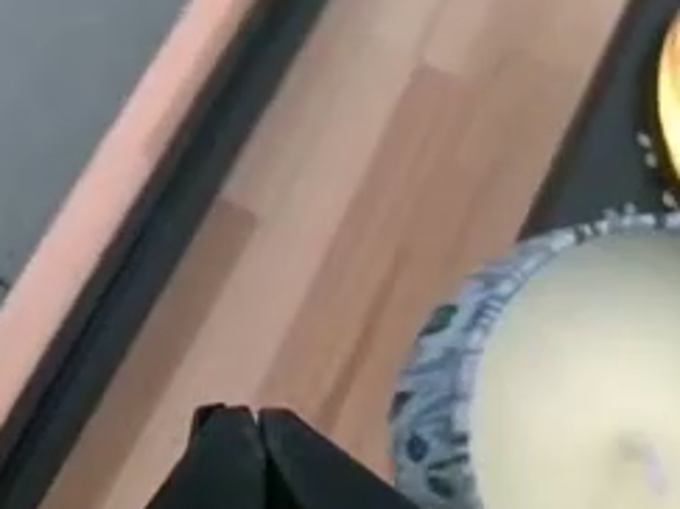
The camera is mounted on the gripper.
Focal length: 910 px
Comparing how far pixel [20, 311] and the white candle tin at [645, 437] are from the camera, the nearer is the white candle tin at [645, 437].
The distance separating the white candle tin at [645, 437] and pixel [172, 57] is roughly 22.2 cm.
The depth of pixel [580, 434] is 11.8 cm.
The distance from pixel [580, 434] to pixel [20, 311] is 19.8 cm.
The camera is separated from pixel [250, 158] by 30.1 cm.
